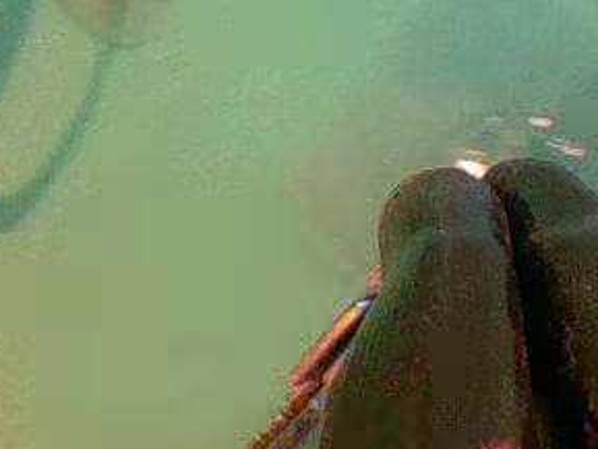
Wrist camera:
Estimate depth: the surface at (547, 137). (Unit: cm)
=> Estimated at 11.4 centimetres.
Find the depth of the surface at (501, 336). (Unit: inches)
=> Somewhere near 2.6 inches.
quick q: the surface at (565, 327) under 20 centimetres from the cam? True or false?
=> true
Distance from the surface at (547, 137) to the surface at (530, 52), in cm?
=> Just about 1.2 centimetres.
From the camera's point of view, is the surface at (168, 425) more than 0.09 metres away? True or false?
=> true
